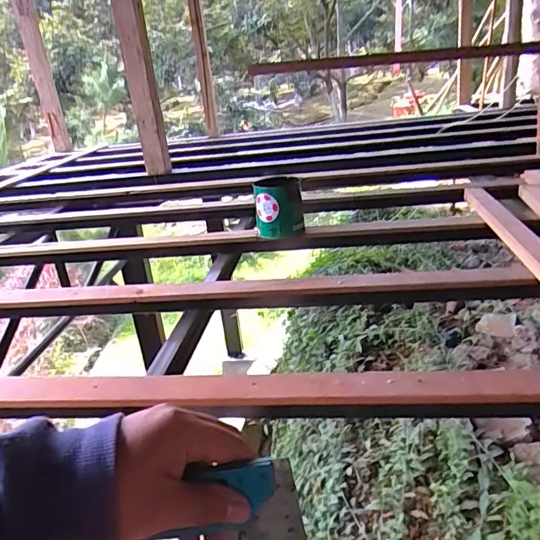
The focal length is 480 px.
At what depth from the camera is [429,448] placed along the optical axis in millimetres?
2068

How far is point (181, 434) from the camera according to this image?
291mm

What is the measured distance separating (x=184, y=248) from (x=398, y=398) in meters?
1.334

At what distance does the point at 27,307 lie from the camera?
1604 mm

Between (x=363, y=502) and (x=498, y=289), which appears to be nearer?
(x=498, y=289)

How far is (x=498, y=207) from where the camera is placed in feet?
6.781

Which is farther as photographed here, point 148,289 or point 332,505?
point 332,505

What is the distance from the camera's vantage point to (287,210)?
1.839 metres

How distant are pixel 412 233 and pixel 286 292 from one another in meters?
0.694

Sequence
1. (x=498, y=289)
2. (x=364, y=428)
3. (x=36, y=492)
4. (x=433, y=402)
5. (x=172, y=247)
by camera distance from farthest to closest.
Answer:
(x=364, y=428), (x=172, y=247), (x=498, y=289), (x=433, y=402), (x=36, y=492)

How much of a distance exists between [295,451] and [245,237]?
1.271m

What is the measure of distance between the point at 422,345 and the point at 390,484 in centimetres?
99.2

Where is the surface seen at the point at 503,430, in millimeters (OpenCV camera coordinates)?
(1031, 705, 2134)

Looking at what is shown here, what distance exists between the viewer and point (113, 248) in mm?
2111

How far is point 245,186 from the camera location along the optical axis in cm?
289.9

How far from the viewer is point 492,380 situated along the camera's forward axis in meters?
0.958

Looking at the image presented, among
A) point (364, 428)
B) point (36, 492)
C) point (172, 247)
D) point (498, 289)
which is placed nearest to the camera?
point (36, 492)

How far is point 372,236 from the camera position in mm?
1876

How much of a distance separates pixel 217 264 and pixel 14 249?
1.065 meters

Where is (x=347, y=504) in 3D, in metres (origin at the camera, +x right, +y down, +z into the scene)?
(0.327, 0.992, 2.048)

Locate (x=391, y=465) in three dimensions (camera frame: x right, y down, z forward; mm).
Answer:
(529, 854, 2112)

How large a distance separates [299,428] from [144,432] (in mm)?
2438

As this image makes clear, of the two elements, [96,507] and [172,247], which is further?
[172,247]
